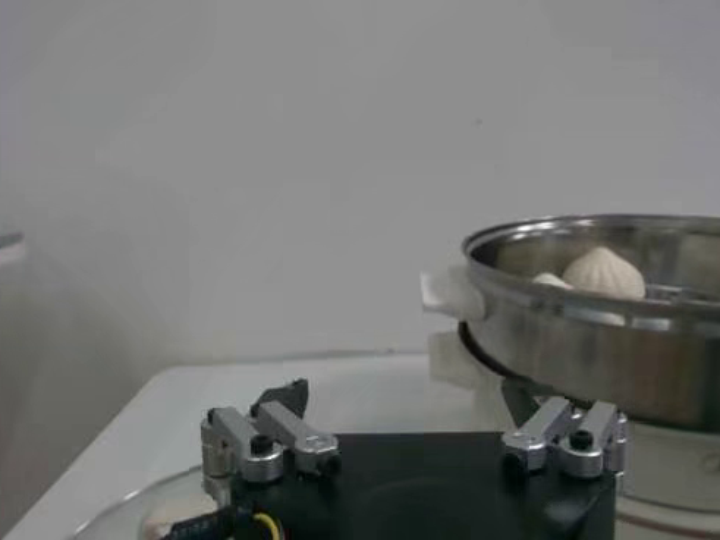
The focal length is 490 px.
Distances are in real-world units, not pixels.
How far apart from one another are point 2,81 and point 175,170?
0.249 metres

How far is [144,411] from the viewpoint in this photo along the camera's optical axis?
0.637 metres

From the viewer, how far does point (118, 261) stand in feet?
2.371

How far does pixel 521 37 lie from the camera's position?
0.619m

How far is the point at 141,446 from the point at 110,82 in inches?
18.47

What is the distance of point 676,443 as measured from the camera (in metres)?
0.259

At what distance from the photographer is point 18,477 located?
83.1cm

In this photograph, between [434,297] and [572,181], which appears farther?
[572,181]

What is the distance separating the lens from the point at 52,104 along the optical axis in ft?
2.189

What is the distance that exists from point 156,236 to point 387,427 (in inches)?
16.92

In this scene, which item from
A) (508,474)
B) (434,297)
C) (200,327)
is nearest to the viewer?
(508,474)

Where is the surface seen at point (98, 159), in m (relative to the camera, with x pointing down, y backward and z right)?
(-0.153, -0.684, -0.362)

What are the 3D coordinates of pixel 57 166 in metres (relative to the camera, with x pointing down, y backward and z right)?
(-0.144, -0.689, -0.422)

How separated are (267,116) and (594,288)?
46.4 cm

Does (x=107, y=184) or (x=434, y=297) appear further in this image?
(x=107, y=184)

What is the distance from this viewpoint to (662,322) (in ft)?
0.824

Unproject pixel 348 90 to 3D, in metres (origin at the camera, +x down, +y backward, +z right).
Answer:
(-0.237, -0.645, -0.015)

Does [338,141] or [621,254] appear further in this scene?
[338,141]

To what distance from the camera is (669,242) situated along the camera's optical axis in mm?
469

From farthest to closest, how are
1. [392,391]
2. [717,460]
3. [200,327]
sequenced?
[200,327] > [392,391] > [717,460]

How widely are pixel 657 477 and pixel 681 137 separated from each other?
1.804 feet

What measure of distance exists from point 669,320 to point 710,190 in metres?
0.552

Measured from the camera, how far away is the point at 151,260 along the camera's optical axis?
720mm
